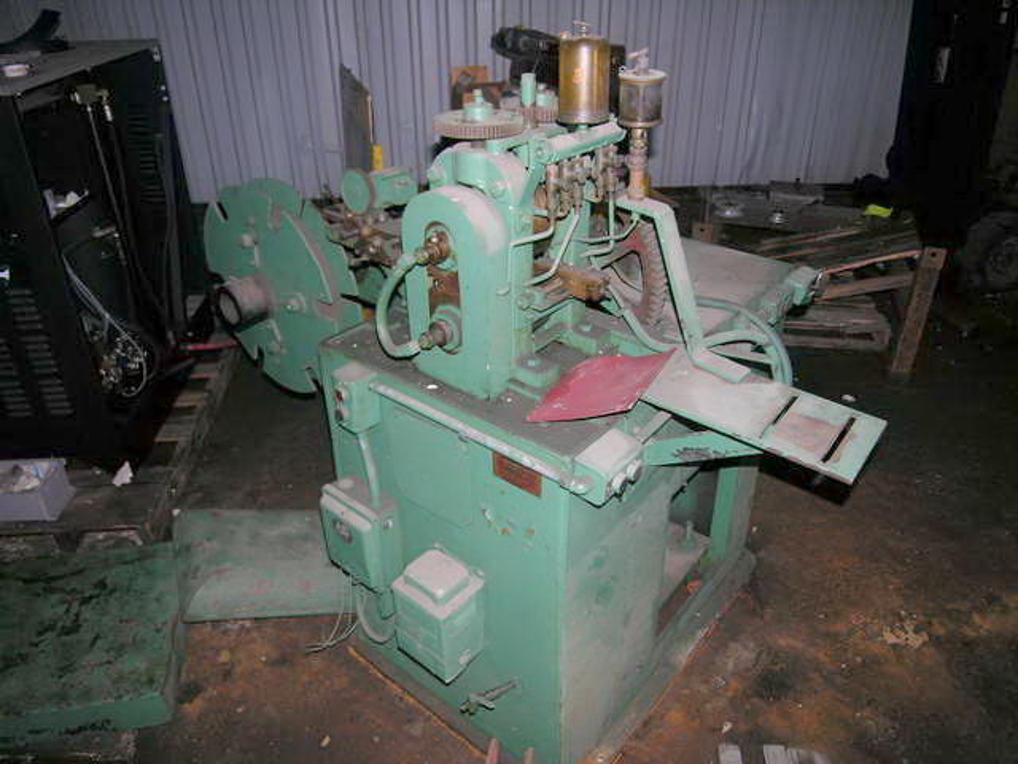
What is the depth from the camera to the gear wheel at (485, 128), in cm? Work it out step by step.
Edge pixels: (433, 126), (524, 124)
Actual span parallel to the image plane ≈ 15.7 cm
Span in the image = √((524 − 433)² + (126 − 124)²) = 91 px
Focal length ≈ 710 px
Distance = focal length × actual span / span in the image = 710 × 15.7 / 91 = 122.5 cm
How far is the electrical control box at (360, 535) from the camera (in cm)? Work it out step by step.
Edge pixels: (351, 477), (373, 591)
Actual span parallel to the image plane ≈ 25.3 cm
Span in the image = √((373 − 351)² + (591 − 477)²) = 116 px
Distance = focal length × actual span / span in the image = 710 × 25.3 / 116 = 154.9 cm
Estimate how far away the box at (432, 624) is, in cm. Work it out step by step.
Edge pixels: (437, 548), (437, 678)
Actual span parallel to the image plane ≈ 26.2 cm
Span in the image = 678 − 548 = 130 px
Distance = focal length × actual span / span in the image = 710 × 26.2 / 130 = 143.1 cm
